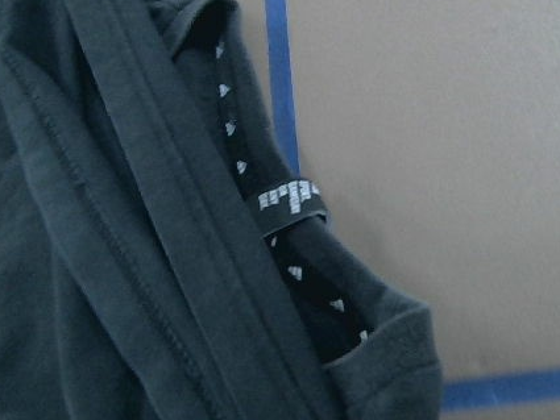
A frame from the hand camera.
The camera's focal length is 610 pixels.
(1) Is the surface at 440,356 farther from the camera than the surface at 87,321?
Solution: No.
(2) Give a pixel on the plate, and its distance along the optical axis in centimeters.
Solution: No plate in view, so I can't say.
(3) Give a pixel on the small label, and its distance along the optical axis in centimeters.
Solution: 289,198, 21.6 cm
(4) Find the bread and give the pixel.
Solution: I'd need a view that shows the bread, and this one doesn't.
